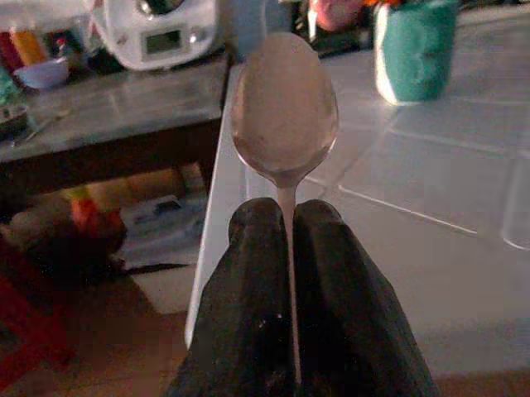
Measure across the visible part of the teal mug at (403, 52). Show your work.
True size ~ 7.3 cm
Edges: (375, 52), (451, 52)
Size in pixels = 451 - 375 = 76 px
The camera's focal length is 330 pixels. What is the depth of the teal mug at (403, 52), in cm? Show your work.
Depth = focal length * true size / size in pixels = 330 * 7.3 / 76 = 31.7 cm
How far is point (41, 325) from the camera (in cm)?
92.3
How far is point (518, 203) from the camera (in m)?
0.19
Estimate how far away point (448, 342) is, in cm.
13.5
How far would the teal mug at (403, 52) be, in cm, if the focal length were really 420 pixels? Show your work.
Depth = focal length * true size / size in pixels = 420 * 7.3 / 76 = 40.3 cm
